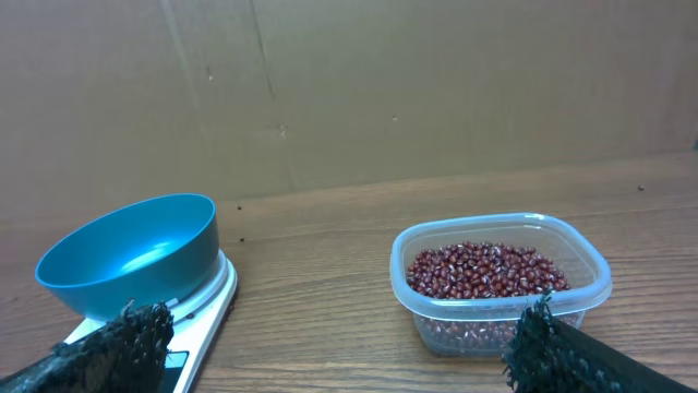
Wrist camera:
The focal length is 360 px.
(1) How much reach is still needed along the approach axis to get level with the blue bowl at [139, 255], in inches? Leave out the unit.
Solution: 11.1
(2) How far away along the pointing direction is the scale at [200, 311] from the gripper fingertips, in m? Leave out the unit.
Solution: 0.201
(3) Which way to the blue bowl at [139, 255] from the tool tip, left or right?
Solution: left
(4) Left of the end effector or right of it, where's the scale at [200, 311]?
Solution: left
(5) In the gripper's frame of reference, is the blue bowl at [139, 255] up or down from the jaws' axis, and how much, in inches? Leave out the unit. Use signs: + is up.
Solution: -6.8
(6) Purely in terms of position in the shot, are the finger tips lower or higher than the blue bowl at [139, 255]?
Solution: lower
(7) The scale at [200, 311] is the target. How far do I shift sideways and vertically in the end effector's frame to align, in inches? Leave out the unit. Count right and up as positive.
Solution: -5.8, -7.2
